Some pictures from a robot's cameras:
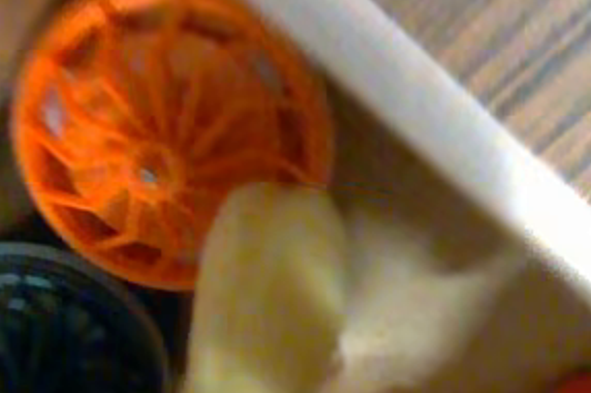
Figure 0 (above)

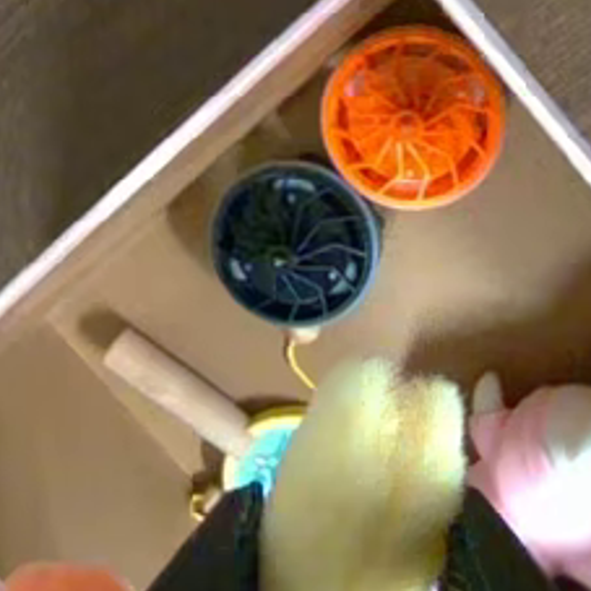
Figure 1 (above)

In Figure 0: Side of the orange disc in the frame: left.
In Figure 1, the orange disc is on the right.
